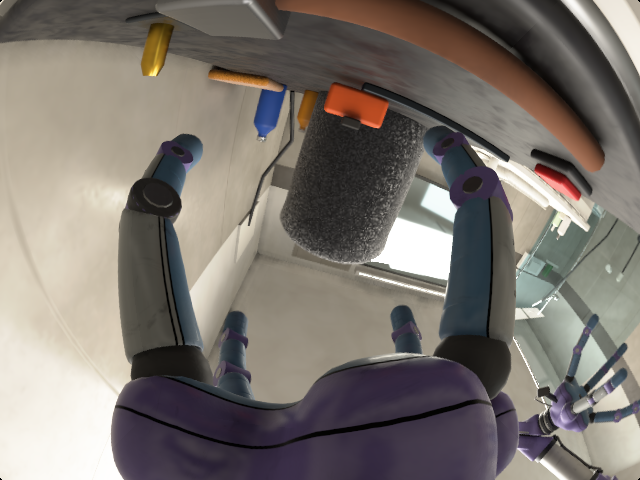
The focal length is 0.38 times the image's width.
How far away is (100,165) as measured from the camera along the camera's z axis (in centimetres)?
30.7

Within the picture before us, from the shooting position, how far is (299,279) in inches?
101.45

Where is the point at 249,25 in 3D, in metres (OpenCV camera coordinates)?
(-0.031, -0.093, 0.072)

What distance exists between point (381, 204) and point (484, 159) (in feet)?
4.883

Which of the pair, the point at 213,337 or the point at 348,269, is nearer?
the point at 213,337

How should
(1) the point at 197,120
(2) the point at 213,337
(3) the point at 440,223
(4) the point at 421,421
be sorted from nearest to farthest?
(4) the point at 421,421 < (1) the point at 197,120 < (2) the point at 213,337 < (3) the point at 440,223

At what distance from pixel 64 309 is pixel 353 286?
266.8 centimetres

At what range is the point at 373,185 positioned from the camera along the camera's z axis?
2.354 ft

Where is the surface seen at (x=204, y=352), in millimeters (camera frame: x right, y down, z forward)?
(-784, 764, 1378)

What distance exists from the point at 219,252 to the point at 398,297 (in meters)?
2.248

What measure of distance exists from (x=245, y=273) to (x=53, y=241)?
2.156 m

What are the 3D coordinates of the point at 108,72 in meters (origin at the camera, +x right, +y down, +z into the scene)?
(-0.368, -0.292, 0.225)

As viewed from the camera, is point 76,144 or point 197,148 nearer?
point 197,148

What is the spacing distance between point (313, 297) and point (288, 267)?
1.624 ft

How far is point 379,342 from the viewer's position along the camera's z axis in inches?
83.13

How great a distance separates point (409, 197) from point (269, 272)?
64.02 inches

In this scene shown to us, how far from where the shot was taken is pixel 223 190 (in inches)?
42.47

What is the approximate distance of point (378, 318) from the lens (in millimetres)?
2395

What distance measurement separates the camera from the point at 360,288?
274.8cm

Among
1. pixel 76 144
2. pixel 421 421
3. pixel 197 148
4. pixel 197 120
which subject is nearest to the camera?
pixel 421 421

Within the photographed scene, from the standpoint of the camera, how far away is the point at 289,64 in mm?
345

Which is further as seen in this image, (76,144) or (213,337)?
(213,337)

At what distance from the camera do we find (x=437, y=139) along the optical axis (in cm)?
11.1
